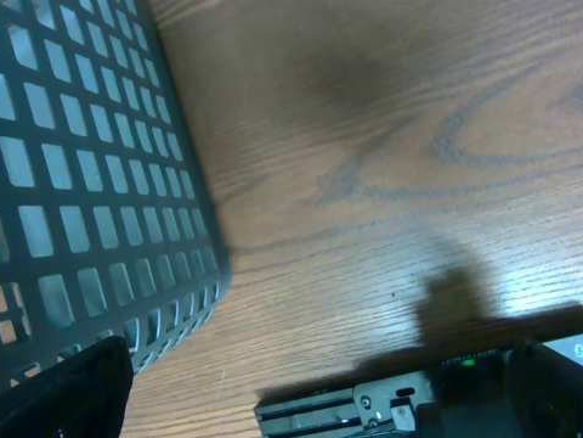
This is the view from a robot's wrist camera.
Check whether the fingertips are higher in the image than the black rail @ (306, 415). yes
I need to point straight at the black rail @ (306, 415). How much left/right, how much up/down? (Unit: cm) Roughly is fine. left by 1cm, down by 25cm
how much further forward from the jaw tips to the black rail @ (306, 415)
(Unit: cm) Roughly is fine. 17cm
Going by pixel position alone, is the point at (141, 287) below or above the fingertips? above
